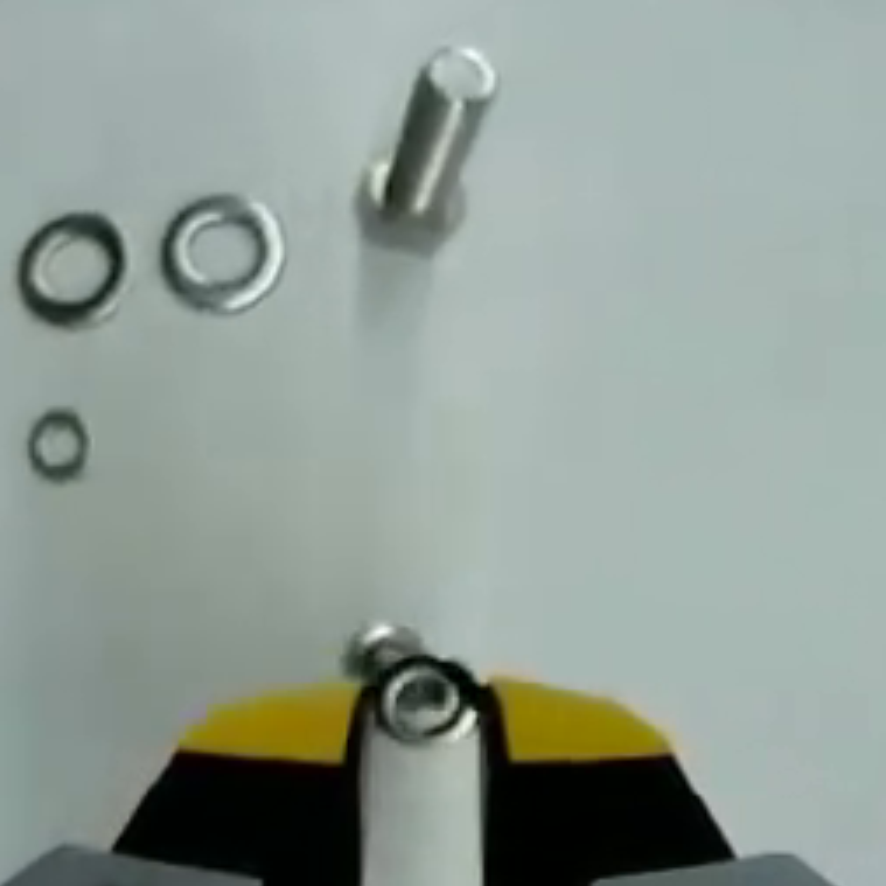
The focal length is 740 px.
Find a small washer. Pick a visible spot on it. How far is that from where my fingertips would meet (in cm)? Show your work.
Where the fingertips would meet: pixel (422, 700), depth ≈ 12.5 cm
Small washer: pixel (246, 215), depth ≈ 21.5 cm
Forward = object depth − fingertip depth = 21.5 − 12.5 = 9.0 cm
Right of the fingertips ≈ -5.0 cm
Down from the fingertips ≈ -10.5 cm
Total distance = √(forward² + right² + down²) = √(9.0² + (-5.0)² + (-10.5)²) = 14.7 cm
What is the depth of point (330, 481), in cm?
19.6
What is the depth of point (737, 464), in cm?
21.7
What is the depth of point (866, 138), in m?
0.277
